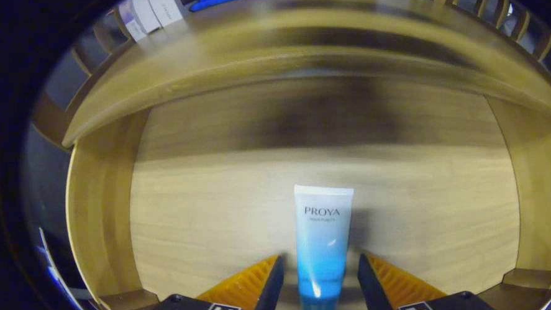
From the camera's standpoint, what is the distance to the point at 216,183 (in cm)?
19.1

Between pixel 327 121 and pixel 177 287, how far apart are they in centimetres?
26.4

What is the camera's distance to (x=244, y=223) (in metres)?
0.170

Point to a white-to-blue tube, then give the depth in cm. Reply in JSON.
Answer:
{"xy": [322, 245], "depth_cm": 10.5}

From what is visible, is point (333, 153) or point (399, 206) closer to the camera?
point (399, 206)

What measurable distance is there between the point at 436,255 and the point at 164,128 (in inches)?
13.79

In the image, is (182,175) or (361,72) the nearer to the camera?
(361,72)

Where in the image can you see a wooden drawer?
(99, 214)

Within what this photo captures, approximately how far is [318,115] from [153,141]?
21.3 cm

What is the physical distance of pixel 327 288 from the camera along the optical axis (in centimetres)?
9.9

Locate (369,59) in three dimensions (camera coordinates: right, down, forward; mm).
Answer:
(34, -46, 65)

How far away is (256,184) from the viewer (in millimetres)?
183

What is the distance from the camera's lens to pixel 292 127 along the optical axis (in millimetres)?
198

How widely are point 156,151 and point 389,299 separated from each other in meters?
0.280

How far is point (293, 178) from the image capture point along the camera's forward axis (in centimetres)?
17.8

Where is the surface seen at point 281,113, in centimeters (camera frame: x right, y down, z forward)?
(0.5, -4.9, 20.7)

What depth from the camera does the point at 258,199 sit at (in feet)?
0.580

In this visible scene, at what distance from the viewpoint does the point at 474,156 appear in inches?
5.44

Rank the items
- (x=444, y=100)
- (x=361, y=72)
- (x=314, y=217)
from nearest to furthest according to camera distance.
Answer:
(x=361, y=72) → (x=314, y=217) → (x=444, y=100)
